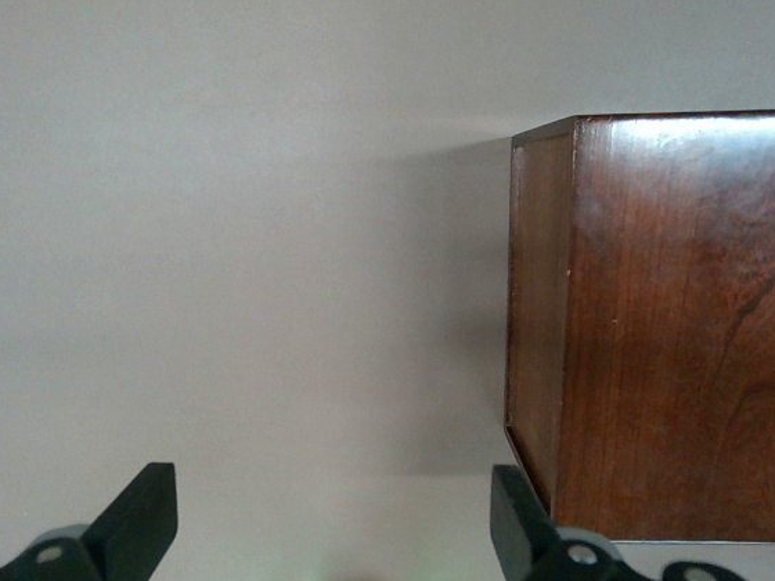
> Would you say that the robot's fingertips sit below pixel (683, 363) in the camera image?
Yep.
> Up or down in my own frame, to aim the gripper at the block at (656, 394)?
Down.
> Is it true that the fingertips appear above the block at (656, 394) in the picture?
Nope.
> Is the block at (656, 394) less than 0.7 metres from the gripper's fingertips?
Yep.
